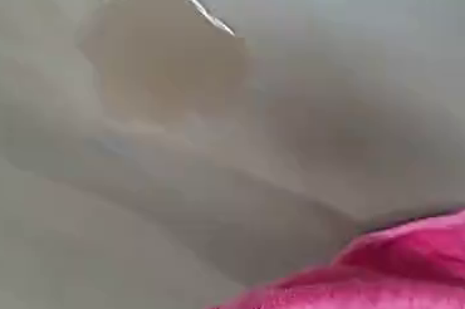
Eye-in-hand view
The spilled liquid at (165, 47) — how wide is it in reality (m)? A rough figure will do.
0.09

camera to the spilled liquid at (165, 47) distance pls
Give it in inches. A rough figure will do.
10

